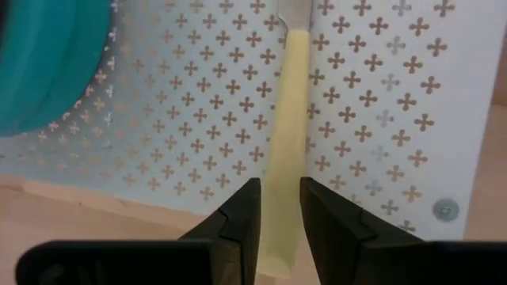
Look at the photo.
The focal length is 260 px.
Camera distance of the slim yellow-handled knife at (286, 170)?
Approx. 0.117m.
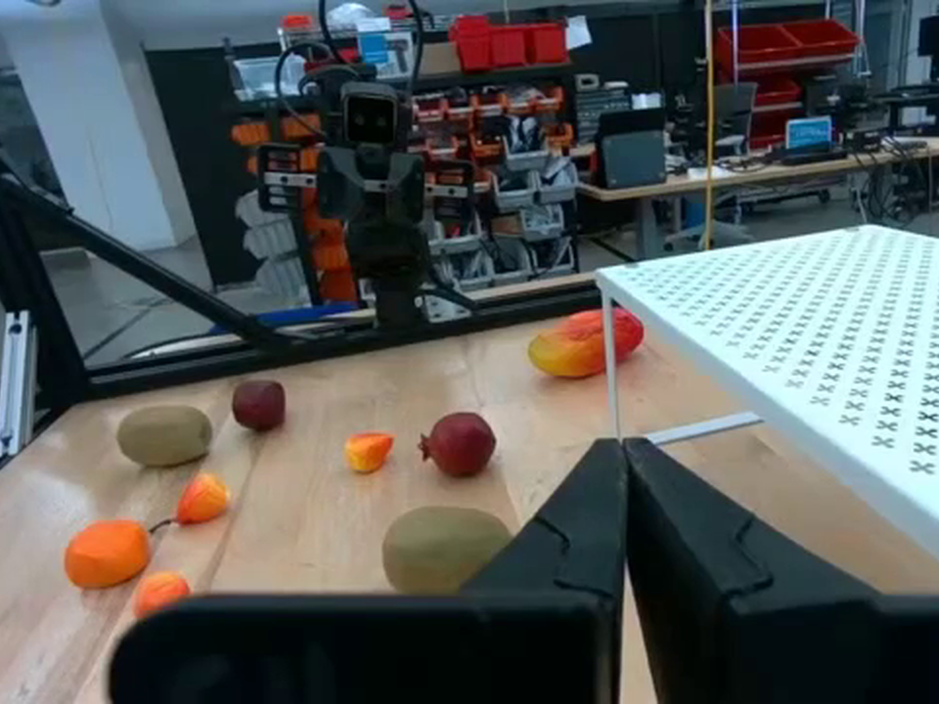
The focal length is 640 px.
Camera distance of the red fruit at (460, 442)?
Approx. 0.451m.
